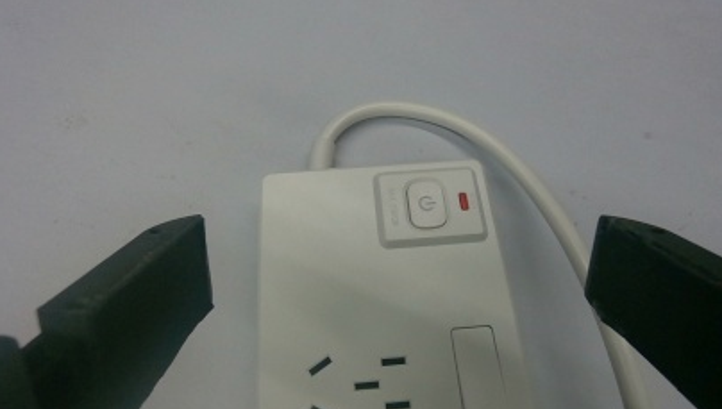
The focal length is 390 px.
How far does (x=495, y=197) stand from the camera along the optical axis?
17.0 centimetres

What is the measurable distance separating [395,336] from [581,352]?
7.7 centimetres

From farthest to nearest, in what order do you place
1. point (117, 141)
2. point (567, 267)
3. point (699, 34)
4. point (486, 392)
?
point (699, 34)
point (117, 141)
point (567, 267)
point (486, 392)

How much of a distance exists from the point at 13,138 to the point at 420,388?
0.686ft

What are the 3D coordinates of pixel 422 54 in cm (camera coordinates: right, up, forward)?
(3.2, 7.7, 19.9)

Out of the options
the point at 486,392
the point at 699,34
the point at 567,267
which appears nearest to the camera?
the point at 486,392

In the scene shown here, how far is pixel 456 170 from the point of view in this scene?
14.5 cm

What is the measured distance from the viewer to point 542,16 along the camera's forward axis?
208 millimetres

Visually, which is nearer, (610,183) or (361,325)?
(361,325)

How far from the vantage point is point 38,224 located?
6.46 inches

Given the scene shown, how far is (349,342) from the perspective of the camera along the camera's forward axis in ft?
0.408

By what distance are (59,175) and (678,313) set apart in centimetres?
22.1

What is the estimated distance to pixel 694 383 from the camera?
0.226 feet

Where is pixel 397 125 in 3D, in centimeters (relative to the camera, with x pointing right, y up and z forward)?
(1.7, 3.7, 18.2)

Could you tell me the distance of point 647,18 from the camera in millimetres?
208

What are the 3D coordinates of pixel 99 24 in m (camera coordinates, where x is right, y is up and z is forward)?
(-0.140, 0.097, 0.206)

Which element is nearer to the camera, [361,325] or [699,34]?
[361,325]

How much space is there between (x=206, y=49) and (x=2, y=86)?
10.0 centimetres

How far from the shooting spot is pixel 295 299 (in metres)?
0.130

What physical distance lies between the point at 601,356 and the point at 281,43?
0.660 feet

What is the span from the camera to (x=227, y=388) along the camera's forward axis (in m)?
0.141

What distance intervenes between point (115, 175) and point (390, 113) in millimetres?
127
